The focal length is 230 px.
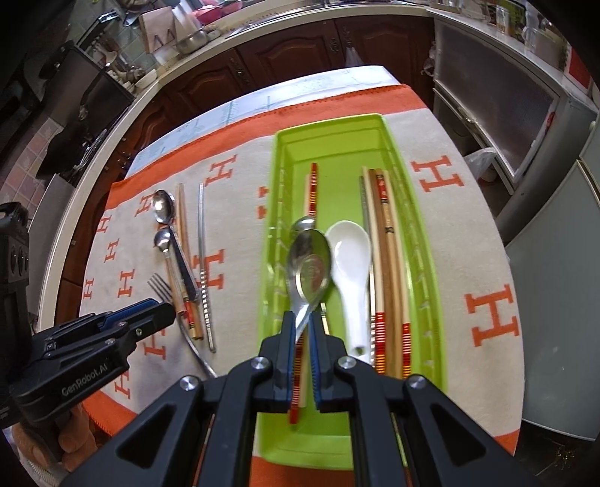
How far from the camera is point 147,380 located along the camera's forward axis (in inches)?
7.93

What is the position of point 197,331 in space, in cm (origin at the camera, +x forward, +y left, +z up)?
(20.2, 10.2, -7.3)

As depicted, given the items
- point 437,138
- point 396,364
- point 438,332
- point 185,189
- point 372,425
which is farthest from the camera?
point 185,189

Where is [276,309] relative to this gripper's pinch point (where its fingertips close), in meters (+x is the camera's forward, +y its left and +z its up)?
(0.031, 0.018, -0.001)

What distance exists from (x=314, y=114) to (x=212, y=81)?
27.55 inches

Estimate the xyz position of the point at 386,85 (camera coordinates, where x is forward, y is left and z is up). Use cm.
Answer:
(28.9, -14.6, 29.5)

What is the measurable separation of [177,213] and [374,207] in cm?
25.0

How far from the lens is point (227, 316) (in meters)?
0.20

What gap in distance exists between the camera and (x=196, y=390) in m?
0.06

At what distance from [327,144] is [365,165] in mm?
47

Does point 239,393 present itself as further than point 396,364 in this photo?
No

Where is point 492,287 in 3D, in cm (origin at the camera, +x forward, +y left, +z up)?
(13.8, -15.7, -2.5)

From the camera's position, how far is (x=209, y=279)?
226 millimetres

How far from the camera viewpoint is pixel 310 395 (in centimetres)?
15.7

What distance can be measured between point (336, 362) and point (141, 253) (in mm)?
324

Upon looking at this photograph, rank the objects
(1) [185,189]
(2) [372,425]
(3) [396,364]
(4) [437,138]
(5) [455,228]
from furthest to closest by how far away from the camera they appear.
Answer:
(1) [185,189], (4) [437,138], (5) [455,228], (3) [396,364], (2) [372,425]

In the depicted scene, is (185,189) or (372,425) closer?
(372,425)

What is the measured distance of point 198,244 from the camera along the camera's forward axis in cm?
25.0

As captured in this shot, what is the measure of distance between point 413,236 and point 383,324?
0.229ft

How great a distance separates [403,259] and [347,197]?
8.2 centimetres

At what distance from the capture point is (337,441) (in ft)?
0.44

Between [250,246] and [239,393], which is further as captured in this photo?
[250,246]

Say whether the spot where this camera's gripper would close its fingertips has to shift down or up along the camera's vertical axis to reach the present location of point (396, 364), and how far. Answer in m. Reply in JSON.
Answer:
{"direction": "down", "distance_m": 0.041}

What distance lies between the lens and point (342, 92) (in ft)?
1.00

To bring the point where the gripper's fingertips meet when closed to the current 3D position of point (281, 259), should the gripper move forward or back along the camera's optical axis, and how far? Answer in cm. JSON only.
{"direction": "forward", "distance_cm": 5.1}

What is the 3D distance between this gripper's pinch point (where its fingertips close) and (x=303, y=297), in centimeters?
3.6

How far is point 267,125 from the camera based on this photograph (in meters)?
0.30
